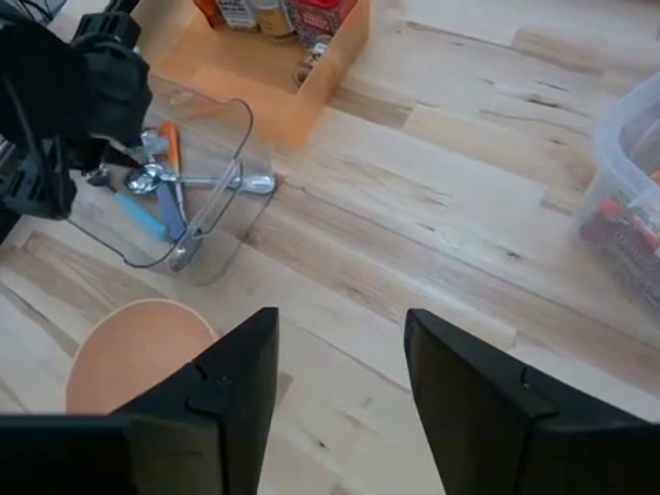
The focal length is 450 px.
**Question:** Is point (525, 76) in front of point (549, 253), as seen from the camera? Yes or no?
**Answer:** no

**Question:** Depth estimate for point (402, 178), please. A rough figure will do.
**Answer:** ~445 mm

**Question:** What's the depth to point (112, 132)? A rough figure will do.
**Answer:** ~315 mm

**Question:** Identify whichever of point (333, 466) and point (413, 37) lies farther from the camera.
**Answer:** point (413, 37)

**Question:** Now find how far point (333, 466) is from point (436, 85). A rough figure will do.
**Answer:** ~381 mm

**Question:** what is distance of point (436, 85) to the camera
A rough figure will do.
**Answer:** ~470 mm

